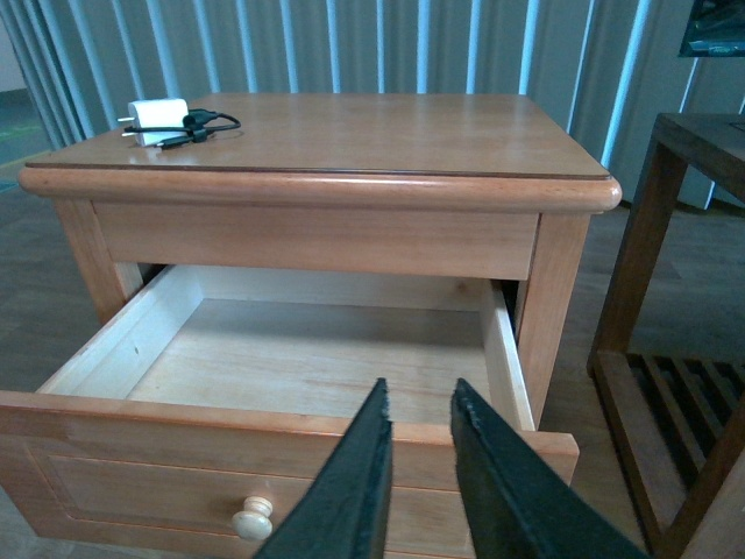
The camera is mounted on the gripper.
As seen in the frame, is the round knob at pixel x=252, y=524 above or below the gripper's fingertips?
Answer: Below.
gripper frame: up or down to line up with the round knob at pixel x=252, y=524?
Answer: Down.
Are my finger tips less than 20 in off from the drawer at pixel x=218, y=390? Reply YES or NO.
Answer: YES.
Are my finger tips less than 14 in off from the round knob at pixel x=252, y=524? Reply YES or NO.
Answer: YES.
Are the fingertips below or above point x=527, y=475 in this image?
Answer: Above.
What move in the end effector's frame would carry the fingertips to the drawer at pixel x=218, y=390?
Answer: 6.0 in left, 9.1 in down, 9.7 in forward.
